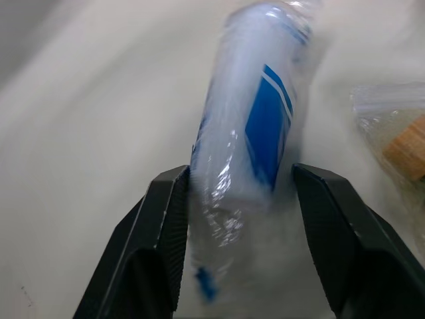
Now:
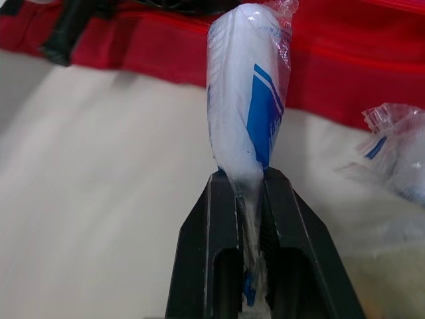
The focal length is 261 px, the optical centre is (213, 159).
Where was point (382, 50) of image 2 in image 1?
out of view
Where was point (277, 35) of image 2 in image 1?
moved
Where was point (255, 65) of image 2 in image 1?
moved
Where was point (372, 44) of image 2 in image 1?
out of view
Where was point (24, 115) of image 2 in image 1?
out of view
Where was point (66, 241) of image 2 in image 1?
[144, 98]
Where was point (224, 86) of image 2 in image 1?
moved
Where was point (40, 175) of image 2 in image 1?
[119, 42]
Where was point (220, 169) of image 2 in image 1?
on the gripper
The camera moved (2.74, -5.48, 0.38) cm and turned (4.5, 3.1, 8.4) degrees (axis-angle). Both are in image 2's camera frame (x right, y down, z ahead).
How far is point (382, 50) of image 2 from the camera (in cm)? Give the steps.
Same point in image 1: out of view, so can't triangulate
Depth ~ 12.2 cm
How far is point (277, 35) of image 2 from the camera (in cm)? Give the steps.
Same point in image 1: it moved, so can't triangulate
Depth ~ 10.4 cm
